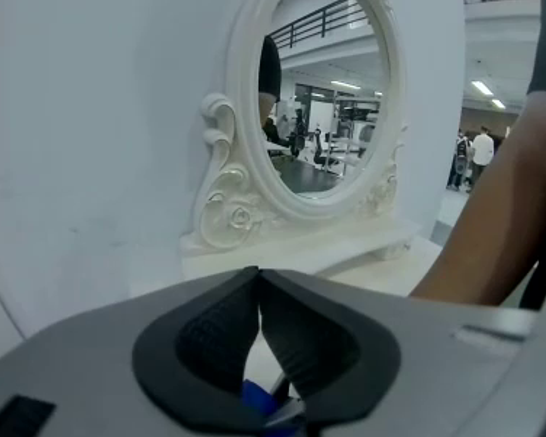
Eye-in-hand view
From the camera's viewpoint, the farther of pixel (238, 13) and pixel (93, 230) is pixel (93, 230).
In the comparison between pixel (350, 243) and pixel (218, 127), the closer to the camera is pixel (218, 127).
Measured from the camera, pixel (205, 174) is 426 millimeters away.
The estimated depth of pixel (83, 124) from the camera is 276 millimeters.
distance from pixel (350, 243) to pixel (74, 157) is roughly 669 millimeters
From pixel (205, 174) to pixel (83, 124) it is 252 millimeters.
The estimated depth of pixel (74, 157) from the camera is 294 millimeters.
